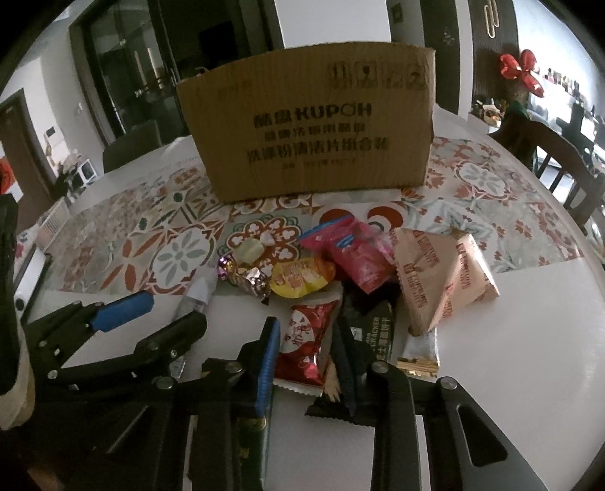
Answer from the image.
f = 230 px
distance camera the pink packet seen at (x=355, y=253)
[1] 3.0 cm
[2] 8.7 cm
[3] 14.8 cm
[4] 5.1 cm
[3] 14.8 cm
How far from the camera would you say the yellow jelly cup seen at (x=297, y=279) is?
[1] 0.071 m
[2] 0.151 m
[2] 0.151 m
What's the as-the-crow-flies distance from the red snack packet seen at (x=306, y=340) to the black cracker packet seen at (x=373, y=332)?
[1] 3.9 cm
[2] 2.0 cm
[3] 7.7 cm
[1] 3.9 cm
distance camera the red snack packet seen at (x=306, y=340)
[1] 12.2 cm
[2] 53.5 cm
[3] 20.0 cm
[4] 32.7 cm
[1] 12.2 cm
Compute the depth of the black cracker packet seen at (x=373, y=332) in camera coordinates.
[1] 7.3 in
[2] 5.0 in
[2] 5.0 in
